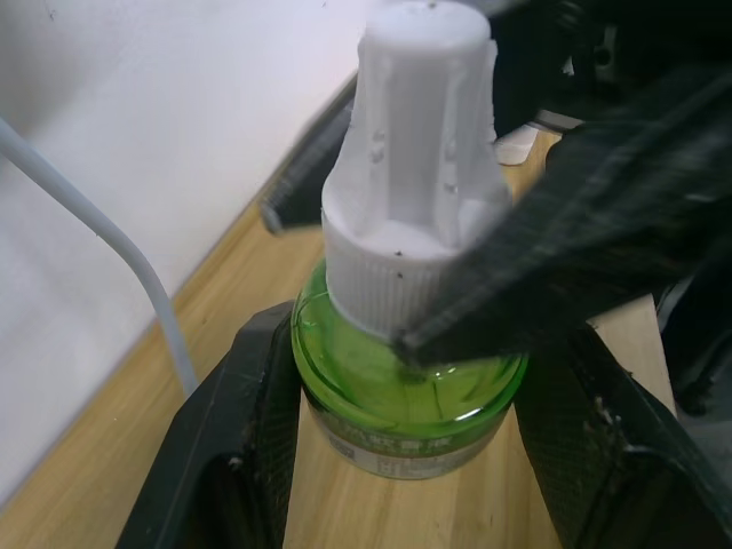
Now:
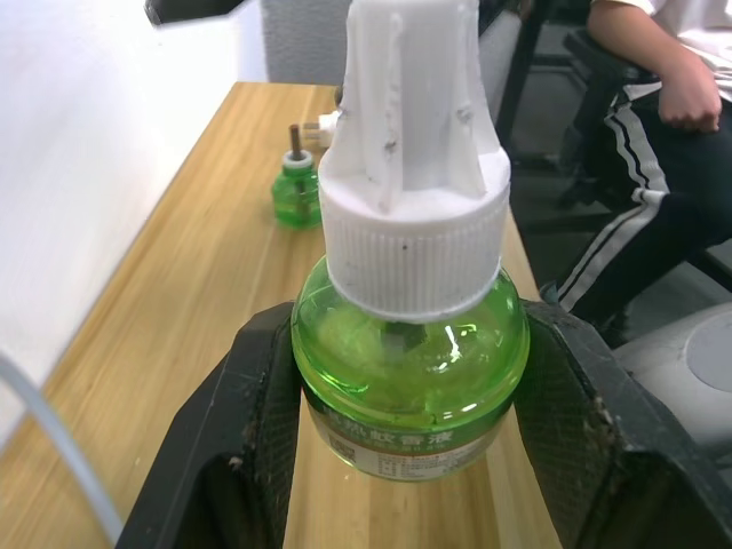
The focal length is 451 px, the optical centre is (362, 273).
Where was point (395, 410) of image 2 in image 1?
moved
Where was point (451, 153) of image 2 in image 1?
moved
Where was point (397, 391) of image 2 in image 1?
moved
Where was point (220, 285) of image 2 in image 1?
hidden
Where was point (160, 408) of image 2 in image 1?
hidden
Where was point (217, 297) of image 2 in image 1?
hidden
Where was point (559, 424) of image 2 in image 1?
on the gripper
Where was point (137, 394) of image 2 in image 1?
hidden
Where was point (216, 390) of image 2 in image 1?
on the gripper
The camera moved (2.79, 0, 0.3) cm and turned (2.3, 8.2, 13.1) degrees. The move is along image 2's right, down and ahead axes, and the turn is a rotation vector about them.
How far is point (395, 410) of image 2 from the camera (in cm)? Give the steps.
Same point in image 1: it moved, so can't triangulate
Estimated depth ≈ 6.9 cm
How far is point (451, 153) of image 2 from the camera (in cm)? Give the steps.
Same point in image 1: it moved, so can't triangulate
Estimated depth ≈ 5.8 cm
